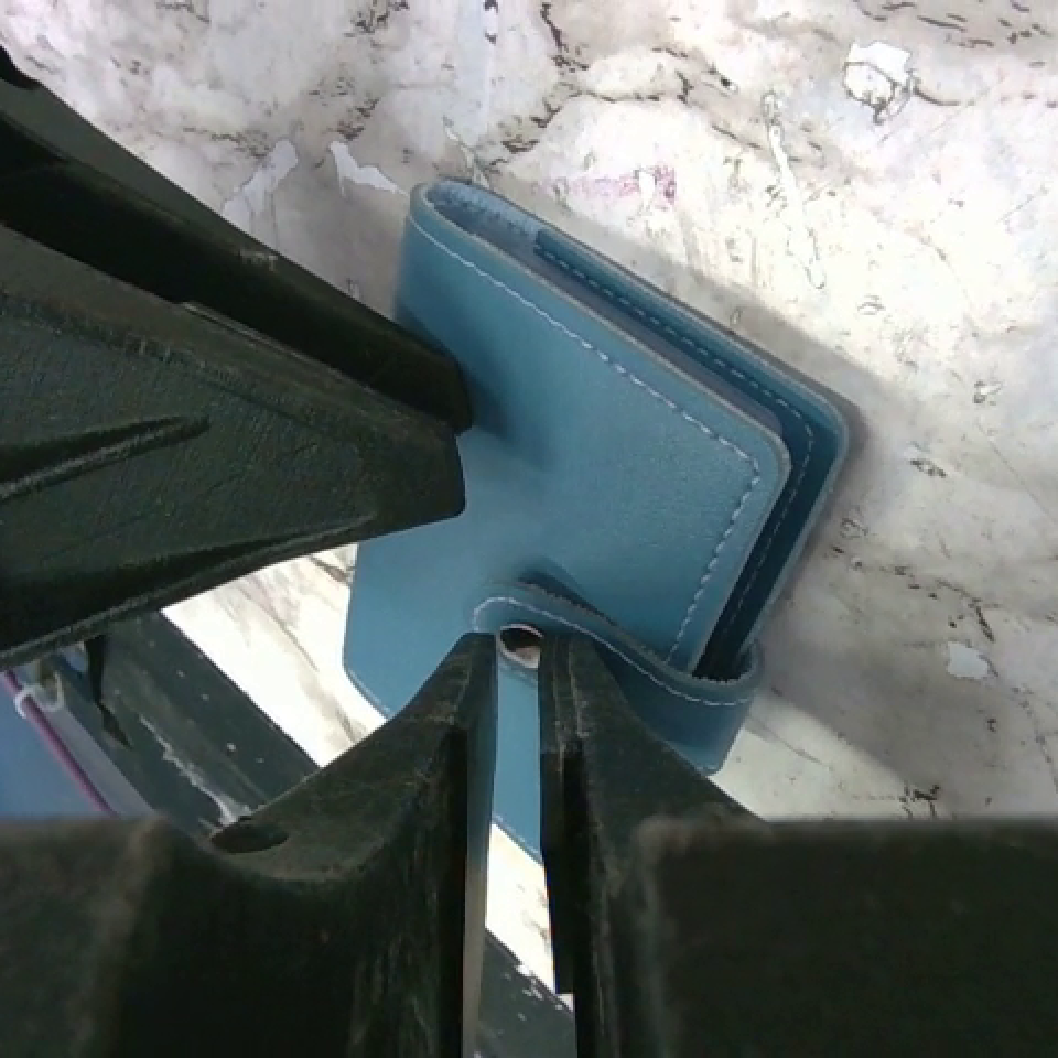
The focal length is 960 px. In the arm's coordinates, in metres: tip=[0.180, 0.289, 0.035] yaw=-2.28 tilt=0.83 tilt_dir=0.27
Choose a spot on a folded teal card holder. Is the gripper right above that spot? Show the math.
Folded teal card holder: at (618, 463)
Spot straight below the gripper: (622, 594)
Offset right in the picture: about 0.012 m
Offset up in the picture: about 0.032 m
Picture right, in the arm's axes = (cos(yaw), sin(yaw)) = (cos(-2.28), sin(-2.28)) = (-0.651, -0.759)
Picture up, in the arm's axes = (-sin(yaw), cos(yaw)) = (0.759, -0.651)
Move = offset right * picture right + offset up * picture up = 0.012 * (-0.651, -0.759) + 0.032 * (0.759, -0.651) = (0.016, -0.030) m
New position = tip + move = (0.180, 0.289) + (0.016, -0.030) = (0.196, 0.259) m
Length of the move = sqrt(0.016^2 + (-0.030)^2) = 0.034 m
Lined up (within 0.02 m)? 0.034 >= 0.02, so no
